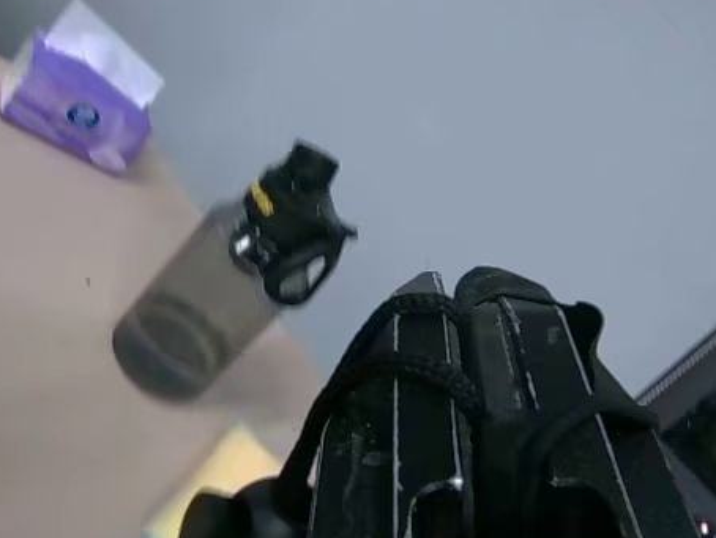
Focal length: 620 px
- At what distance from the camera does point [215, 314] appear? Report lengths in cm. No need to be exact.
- It's 43cm away.
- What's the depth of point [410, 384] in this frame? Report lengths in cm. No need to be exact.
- It's roughly 6cm from the lens.
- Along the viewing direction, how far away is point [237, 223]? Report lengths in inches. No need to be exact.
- Depth: 17in.
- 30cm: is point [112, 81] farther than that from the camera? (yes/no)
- yes
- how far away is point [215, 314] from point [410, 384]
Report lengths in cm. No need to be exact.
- approx 38cm
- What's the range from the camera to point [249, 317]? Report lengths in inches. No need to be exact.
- It's 17in away.
